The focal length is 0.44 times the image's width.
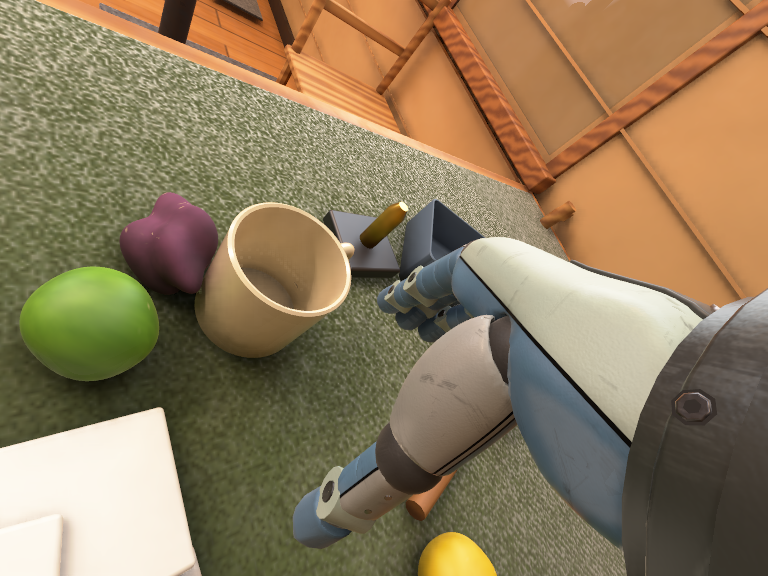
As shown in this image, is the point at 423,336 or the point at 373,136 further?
the point at 373,136

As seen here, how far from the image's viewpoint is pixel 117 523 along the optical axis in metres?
0.18

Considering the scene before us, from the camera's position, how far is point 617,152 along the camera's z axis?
0.89 m

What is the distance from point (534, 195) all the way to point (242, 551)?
1.08 metres

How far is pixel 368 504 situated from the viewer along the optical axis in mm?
93

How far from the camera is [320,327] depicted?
33.8 cm

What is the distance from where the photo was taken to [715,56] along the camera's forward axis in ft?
2.46

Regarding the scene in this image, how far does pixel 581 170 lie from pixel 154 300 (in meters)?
1.04

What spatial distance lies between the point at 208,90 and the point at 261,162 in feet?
0.33

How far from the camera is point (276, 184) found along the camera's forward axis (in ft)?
1.28

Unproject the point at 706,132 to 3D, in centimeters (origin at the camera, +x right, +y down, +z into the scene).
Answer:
(70.8, -34.1, 77.3)

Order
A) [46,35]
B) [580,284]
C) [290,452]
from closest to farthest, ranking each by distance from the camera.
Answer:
[580,284] < [290,452] < [46,35]

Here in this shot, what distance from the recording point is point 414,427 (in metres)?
0.08

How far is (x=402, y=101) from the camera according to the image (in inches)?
56.36

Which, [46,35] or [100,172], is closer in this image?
[100,172]

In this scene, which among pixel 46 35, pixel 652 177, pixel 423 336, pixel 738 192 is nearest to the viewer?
pixel 423 336

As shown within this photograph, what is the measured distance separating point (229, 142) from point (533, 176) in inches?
33.73

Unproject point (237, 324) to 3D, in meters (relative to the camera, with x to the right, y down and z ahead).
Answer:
(-0.098, 0.024, 0.236)

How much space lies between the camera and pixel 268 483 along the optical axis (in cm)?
24.8

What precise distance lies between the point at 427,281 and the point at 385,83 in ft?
4.92

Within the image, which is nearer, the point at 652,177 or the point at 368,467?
the point at 368,467

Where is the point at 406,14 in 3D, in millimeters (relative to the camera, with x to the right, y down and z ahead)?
(90, -1095, 1409)

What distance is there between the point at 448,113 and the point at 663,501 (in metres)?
1.41
